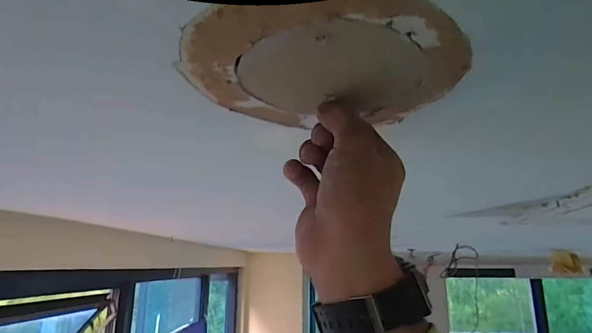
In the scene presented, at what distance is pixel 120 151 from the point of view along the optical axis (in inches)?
59.15

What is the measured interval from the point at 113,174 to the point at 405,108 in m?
1.448

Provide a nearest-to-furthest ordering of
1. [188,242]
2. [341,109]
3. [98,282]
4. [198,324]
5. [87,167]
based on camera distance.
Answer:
[341,109] → [87,167] → [98,282] → [188,242] → [198,324]

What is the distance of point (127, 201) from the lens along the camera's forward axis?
1.566 metres

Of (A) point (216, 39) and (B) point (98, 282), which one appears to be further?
(B) point (98, 282)

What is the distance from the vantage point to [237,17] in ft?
0.628

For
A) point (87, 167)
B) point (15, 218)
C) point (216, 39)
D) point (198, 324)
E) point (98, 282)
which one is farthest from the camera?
point (198, 324)

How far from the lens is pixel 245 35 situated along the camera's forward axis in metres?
0.206

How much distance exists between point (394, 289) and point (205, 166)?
157.6 cm

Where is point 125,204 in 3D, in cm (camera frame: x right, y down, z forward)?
(-69.1, 15.6, 156.6)

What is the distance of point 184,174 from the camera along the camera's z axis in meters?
1.684

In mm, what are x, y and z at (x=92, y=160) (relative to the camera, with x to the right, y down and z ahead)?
(-758, -22, 1436)

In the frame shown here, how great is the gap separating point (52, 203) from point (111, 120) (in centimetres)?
35.9

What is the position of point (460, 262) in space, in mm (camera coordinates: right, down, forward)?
(679, 396, 1589)

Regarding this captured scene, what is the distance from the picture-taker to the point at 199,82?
0.850 feet

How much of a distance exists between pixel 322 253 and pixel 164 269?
1.723 m

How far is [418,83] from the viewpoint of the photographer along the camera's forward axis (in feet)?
0.844

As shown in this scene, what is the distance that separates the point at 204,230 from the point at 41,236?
63.8 centimetres

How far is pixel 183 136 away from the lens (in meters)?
1.630

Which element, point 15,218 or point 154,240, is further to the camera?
point 154,240

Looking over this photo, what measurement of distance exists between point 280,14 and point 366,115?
0.445 feet

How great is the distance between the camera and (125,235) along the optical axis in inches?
62.69

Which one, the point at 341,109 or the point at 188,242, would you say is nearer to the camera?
the point at 341,109
